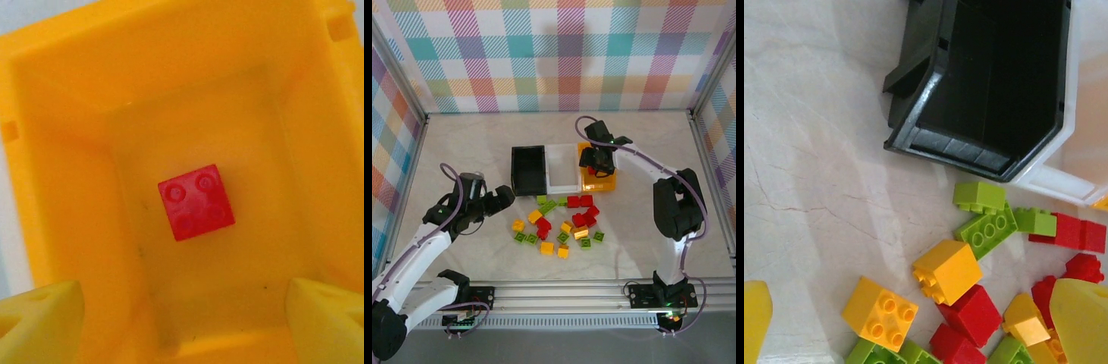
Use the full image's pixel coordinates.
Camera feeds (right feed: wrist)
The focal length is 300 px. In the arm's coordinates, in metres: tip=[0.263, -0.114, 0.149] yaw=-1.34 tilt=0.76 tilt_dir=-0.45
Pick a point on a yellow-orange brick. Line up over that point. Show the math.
Yellow-orange brick: pixel (948, 270)
Where the gripper would land: (810, 253)
Gap right in the picture: about 0.094 m
Gap up in the picture: about -0.016 m
Picture right, in the arm's axes = (cos(yaw), sin(yaw)) = (cos(-1.34), sin(-1.34)) = (0.229, -0.973)
Picture up, in the arm's axes = (-sin(yaw), cos(yaw)) = (0.973, 0.229)
Move = gap right * picture right + gap up * picture up = 0.094 * (0.229, -0.973) + (-0.016) * (0.973, 0.229) = (0.006, -0.095) m
Goal = tip + move = (0.263, -0.114) + (0.006, -0.095) = (0.269, -0.209) m
Length of the move = sqrt(0.006^2 + (-0.095)^2) = 0.095 m
Lined up before the move (within 0.02 m)? 0.095 >= 0.02, so no
